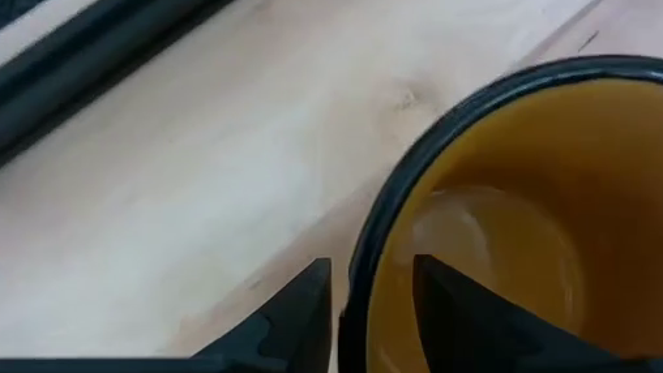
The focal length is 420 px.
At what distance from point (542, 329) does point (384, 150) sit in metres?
0.123

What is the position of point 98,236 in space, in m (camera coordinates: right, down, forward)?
(-0.095, 0.020, 0.170)

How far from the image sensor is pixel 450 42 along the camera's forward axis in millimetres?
191

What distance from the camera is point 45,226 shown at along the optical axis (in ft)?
0.556

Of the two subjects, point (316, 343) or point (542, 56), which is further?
point (542, 56)

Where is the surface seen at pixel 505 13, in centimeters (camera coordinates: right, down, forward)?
(8.0, -7.9, 19.5)

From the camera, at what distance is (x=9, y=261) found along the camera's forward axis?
0.167 meters

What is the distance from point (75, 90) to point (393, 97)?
0.431ft

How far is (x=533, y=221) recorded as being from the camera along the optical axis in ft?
0.476

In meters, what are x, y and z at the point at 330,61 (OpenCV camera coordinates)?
(0.000, -0.054, 0.187)

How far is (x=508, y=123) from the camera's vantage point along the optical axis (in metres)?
0.100

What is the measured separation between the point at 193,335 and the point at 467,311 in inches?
5.05

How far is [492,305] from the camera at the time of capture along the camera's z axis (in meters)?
0.075

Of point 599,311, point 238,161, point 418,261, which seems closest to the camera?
point 418,261

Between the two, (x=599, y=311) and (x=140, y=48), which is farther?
(x=140, y=48)

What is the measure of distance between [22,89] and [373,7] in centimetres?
14.8

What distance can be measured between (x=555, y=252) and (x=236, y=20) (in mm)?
158

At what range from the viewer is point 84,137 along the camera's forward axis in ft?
0.576

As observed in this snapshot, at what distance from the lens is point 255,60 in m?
0.185

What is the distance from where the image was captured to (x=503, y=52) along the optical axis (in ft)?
0.630

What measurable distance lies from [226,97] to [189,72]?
19 millimetres

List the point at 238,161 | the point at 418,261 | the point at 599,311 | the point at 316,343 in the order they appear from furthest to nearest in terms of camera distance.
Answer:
the point at 238,161 → the point at 599,311 → the point at 418,261 → the point at 316,343
